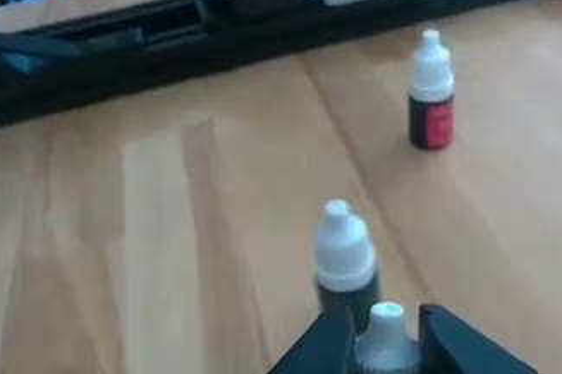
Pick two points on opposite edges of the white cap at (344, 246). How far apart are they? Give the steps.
Physical size ≈ 1.5 cm
Endpoints: (317, 246), (372, 246)
Size in pixels = 372 − 317 = 55 px
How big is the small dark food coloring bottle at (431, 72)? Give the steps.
Physical size ≈ 4.8 cm
Endpoints: (431, 30), (431, 150)
Size in pixels = 150 − 30 = 120 px
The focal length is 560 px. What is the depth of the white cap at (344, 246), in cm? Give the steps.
Distance = focal length × physical size / size in pixels = 560 × 1.5 / 55 = 15.3 cm
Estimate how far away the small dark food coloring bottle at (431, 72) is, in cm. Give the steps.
Distance = focal length × physical size / size in pixels = 560 × 4.8 / 120 = 22.4 cm
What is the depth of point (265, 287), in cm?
19.5
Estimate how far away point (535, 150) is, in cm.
23.1
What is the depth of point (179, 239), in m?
0.218
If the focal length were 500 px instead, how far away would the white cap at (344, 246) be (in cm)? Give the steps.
Distance = focal length × physical size / size in pixels = 500 × 1.5 / 55 = 13.6 cm
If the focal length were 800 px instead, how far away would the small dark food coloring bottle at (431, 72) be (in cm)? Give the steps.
Distance = focal length × physical size / size in pixels = 800 × 4.8 / 120 = 32.0 cm
